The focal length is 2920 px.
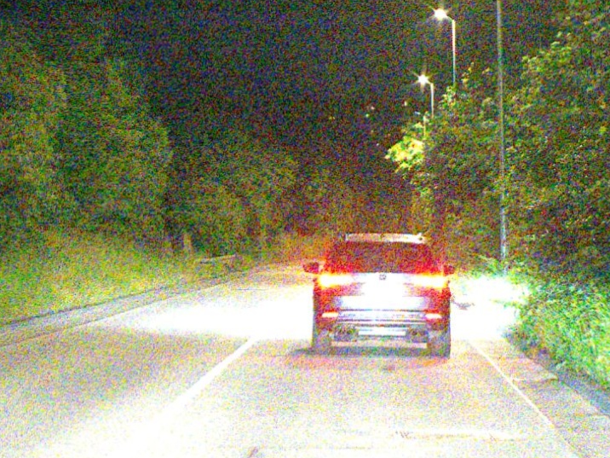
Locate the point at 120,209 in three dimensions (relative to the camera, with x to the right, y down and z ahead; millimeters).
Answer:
(-4842, -503, 76987)

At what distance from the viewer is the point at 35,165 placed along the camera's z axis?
5261 cm

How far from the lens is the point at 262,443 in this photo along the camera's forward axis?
2147 cm

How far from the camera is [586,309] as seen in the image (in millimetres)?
32615

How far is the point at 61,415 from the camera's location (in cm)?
2463

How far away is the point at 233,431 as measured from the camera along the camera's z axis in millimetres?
22748

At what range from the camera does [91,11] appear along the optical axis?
6827cm

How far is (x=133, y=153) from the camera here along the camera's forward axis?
68.4 m

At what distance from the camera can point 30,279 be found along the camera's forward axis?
159 feet

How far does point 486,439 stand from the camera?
22041 mm

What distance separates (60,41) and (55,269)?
1570 cm

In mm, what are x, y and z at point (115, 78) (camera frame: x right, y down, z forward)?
(-4458, -3494, 68831)

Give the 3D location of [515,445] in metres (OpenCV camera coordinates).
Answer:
(1.56, 1.60, 21.62)
